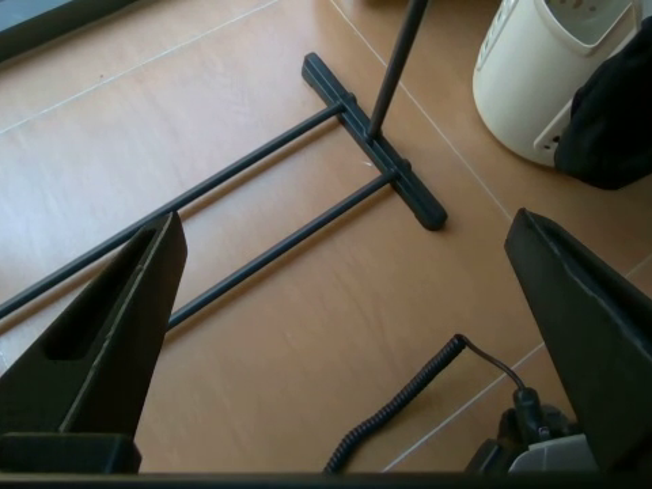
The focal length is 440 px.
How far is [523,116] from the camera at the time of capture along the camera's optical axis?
0.73 m

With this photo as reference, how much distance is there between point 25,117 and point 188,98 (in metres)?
0.28

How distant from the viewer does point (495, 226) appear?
2.583 ft

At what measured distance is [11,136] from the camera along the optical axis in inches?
29.55

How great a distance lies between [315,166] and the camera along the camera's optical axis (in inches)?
31.07

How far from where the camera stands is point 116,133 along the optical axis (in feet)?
2.52

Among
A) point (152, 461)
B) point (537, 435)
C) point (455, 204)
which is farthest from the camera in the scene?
point (455, 204)

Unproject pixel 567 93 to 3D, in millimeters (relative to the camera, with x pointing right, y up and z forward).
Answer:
(339, 213, 628)

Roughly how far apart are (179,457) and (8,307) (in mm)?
341

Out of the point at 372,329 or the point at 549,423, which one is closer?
the point at 549,423

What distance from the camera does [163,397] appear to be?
65.7 cm

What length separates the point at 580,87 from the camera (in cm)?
58.2

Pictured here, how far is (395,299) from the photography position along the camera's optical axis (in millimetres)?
733

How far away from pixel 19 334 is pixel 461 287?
0.70 metres

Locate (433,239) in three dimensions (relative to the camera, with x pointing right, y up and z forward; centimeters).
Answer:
(18.5, 0.9, 76.9)

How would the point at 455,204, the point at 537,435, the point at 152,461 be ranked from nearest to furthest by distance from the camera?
1. the point at 537,435
2. the point at 152,461
3. the point at 455,204

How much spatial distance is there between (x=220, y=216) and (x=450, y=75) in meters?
0.52

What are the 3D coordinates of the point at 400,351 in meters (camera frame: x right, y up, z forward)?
(0.117, -0.169, 0.710)

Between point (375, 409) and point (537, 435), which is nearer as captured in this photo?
point (537, 435)

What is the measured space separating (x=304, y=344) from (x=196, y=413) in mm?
191

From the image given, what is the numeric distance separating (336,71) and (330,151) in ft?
0.57

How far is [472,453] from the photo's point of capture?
2.217ft

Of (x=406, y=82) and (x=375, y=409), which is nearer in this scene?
(x=375, y=409)
